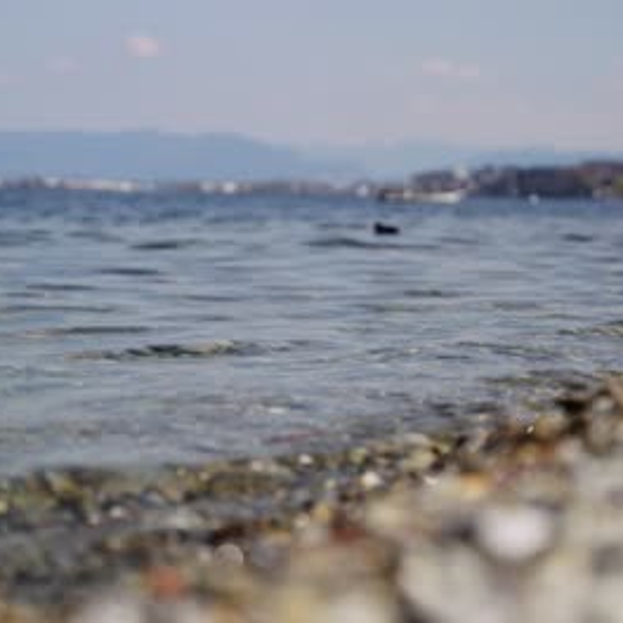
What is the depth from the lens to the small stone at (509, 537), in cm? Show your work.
Edge pixels: (475, 533), (552, 533)
Physical size across the view ≈ 21.6 cm
Size in the image = 552 - 475 = 77 px
Focal length ≈ 1060 px
Distance from the camera = focal length · physical size / size in the image = 1060 · 21.6 / 77 = 297.4 cm
